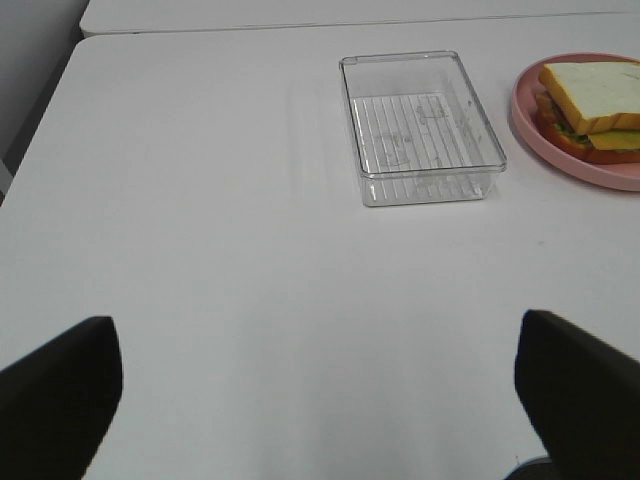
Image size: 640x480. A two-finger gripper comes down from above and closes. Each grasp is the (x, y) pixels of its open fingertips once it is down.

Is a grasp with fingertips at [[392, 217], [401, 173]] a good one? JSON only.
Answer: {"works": true}

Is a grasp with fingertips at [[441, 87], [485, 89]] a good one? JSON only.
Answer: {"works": false, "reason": "off_balance"}

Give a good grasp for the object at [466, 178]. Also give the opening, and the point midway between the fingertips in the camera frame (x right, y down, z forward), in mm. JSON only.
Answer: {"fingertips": [[445, 125], [493, 119]], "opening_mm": 52, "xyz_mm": [160, -101, 523]}

